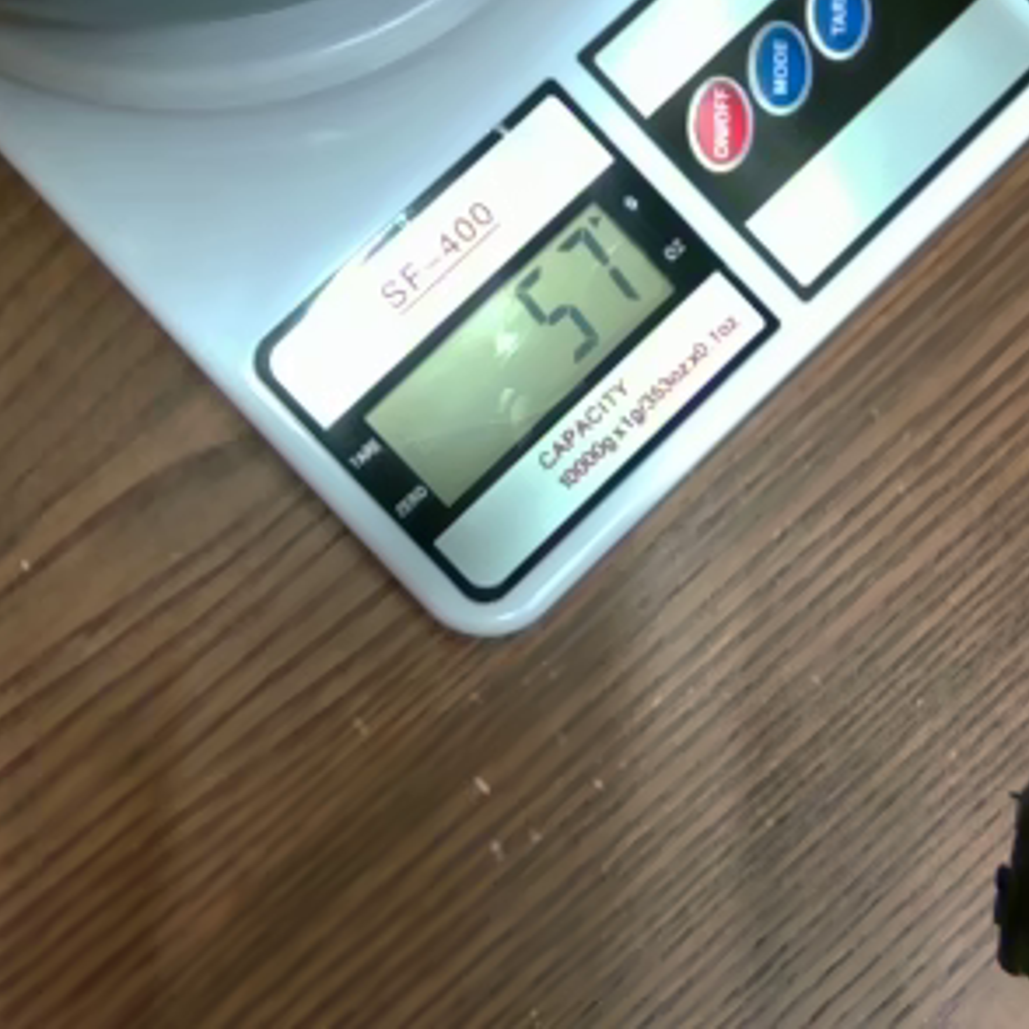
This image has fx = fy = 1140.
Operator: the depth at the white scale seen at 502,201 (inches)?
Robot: 7
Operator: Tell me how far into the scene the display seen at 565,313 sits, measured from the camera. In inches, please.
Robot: 7
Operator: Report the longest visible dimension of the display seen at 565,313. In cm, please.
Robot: 5
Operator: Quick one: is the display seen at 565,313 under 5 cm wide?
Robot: Yes
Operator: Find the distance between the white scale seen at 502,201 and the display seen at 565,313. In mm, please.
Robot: 21
